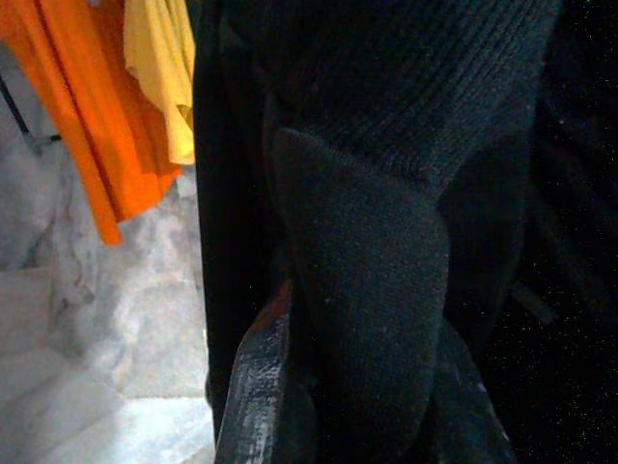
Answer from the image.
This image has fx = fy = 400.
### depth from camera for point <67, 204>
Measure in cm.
97.0 centimetres

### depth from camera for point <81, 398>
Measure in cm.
71.5 centimetres

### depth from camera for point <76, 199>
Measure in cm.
98.3 centimetres

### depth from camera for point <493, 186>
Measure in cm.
7.7 centimetres

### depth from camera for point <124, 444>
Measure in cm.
67.8 centimetres

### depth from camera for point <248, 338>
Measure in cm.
6.7 centimetres

